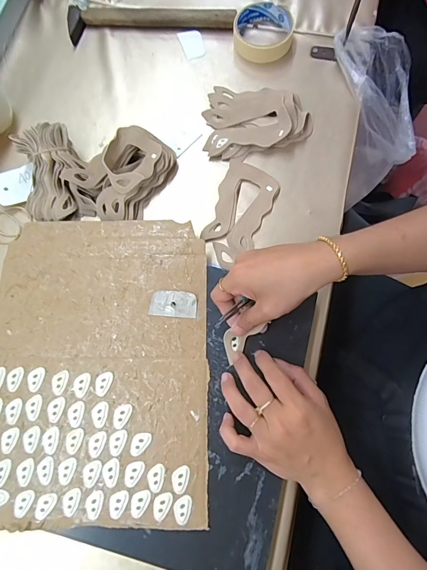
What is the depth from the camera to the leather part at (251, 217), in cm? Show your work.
Opposite edges: (263, 171), (220, 266)
Real span across the view ~ 13.3 cm
Span in pixels = sqrt((263 - 220)**2 + (266 - 171)**2) = 104 px
Focal length ~ 340 px
Distance = focal length * real span / span in pixels = 340 * 13.3 / 104 = 43.5 cm
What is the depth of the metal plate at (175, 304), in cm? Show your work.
Opposite edges: (150, 302), (197, 305)
Real span across the view ~ 5.3 cm
Span in pixels = sqrt((197 - 150)**2 + (305 - 302)**2) = 47 px
Distance = focal length * real span / span in pixels = 340 * 5.3 / 47 = 38.3 cm
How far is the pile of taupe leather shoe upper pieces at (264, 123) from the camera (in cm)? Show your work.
Opposite edges: (203, 119), (311, 119)
Real span across the view ~ 14.5 cm
Span in pixels = 311 - 203 = 108 px
Distance = focal length * real span / span in pixels = 340 * 14.5 / 108 = 45.6 cm
